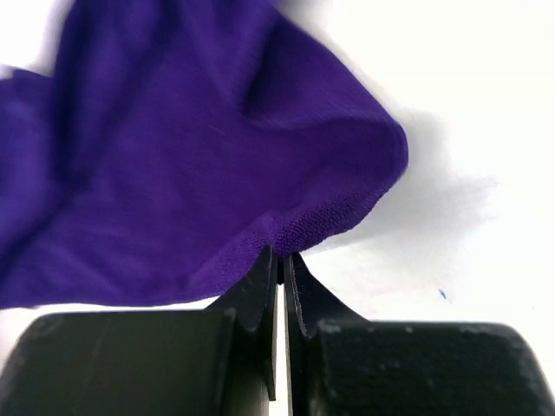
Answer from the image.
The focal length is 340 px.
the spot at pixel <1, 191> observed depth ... 275 millimetres.
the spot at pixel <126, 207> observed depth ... 248 millimetres.
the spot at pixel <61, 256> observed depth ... 284 millimetres.
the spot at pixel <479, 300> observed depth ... 182 millimetres.
